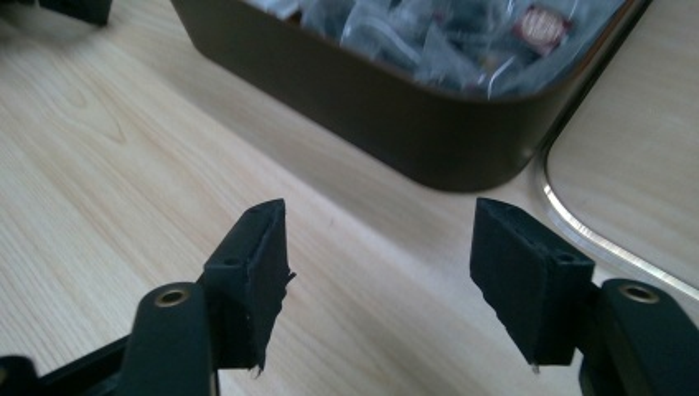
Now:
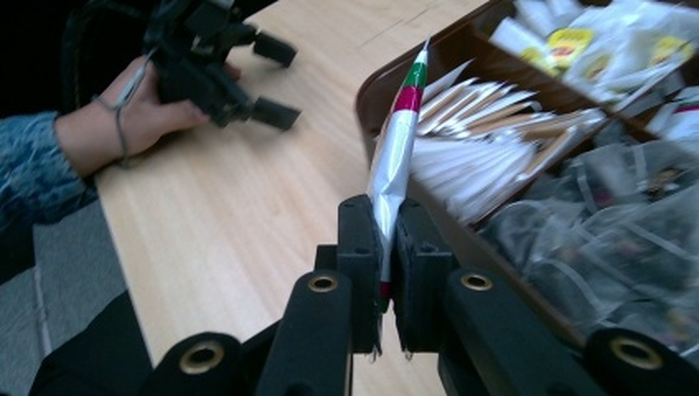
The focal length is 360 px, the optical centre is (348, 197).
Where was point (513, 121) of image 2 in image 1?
out of view
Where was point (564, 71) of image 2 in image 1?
out of view
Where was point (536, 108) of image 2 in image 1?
out of view
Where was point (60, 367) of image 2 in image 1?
out of view
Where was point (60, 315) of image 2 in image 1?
out of view
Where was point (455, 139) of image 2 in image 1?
out of view
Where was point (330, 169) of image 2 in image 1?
[150, 54]
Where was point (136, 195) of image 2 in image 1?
out of view
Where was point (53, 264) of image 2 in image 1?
out of view
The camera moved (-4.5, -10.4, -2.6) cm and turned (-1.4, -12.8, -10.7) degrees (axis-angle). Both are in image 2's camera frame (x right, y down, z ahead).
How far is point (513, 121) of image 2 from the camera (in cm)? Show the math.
Match in image 1: out of view, so can't triangulate
Depth by eye ~ 23.8 cm
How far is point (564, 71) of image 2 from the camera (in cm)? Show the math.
Match in image 1: out of view, so can't triangulate
Depth by eye ~ 25.0 cm
